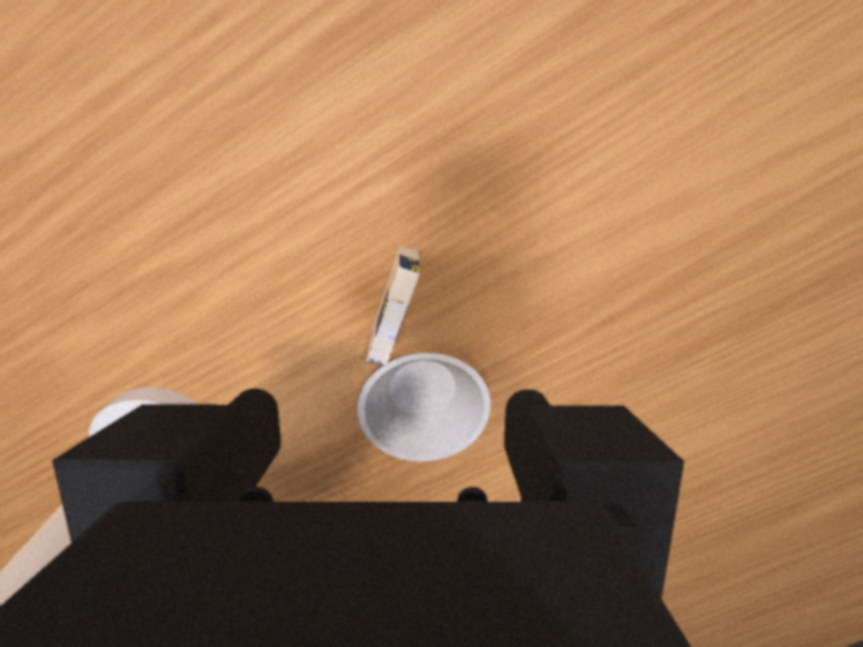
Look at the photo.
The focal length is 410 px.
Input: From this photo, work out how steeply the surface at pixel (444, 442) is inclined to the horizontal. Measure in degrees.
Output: 59 deg
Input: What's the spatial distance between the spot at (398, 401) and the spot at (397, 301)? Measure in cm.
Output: 11cm
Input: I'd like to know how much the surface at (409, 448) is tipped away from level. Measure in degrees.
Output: 58 deg
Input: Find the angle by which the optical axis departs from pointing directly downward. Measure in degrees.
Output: 26 deg
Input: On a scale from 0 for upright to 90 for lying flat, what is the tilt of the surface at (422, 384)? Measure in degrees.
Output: 90 deg
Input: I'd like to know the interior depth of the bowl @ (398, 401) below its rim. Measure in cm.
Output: 3cm
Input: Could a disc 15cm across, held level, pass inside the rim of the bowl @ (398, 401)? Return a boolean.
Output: False
